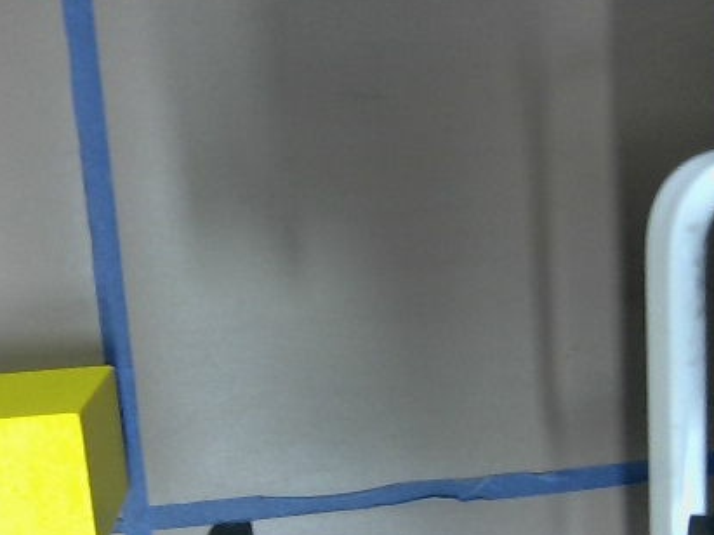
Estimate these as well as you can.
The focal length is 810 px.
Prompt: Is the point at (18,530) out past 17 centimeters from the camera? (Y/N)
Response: Y

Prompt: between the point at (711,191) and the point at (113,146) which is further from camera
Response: point at (113,146)

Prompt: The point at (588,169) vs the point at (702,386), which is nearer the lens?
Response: point at (702,386)

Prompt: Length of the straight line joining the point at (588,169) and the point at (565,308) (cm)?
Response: 5.5

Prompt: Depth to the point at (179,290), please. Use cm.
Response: 30.0

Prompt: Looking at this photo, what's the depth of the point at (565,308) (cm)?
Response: 31.3

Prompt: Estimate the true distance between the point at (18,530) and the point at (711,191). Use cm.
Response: 22.7

